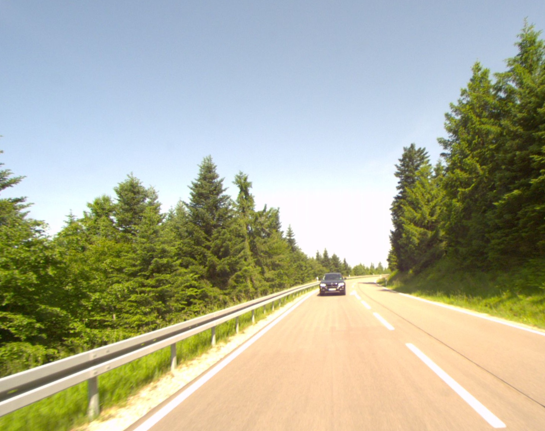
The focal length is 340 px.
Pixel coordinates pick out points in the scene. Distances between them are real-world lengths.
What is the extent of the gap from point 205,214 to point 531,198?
74.5 ft

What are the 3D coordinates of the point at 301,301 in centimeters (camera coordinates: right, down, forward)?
(184, 528, 2040)

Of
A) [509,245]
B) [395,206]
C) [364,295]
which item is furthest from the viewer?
[395,206]

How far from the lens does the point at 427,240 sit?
3285cm

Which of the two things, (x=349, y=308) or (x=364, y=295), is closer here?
(x=349, y=308)

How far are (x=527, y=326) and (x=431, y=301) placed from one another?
944 cm

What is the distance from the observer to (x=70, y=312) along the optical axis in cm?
1424

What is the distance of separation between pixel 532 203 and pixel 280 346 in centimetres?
1310

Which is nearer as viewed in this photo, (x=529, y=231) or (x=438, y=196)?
(x=529, y=231)

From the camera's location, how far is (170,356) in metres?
6.57

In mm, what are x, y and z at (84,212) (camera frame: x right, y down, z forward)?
(-17008, 55, 35708)

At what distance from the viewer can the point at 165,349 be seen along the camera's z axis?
221 inches

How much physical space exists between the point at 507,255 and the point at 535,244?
1.39 m

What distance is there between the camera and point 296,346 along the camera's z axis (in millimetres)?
7537

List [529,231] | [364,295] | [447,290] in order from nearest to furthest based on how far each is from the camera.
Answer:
1. [529,231]
2. [447,290]
3. [364,295]

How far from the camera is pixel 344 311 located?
13997 millimetres

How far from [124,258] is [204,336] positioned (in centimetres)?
1516

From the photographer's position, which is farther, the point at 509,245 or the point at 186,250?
the point at 186,250

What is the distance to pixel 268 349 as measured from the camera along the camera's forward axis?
298 inches

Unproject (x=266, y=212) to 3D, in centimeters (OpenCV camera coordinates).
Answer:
(-44, -24, 3813)

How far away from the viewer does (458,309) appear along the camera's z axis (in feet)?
44.4

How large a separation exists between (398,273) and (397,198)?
48.6 feet

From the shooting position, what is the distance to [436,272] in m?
30.2
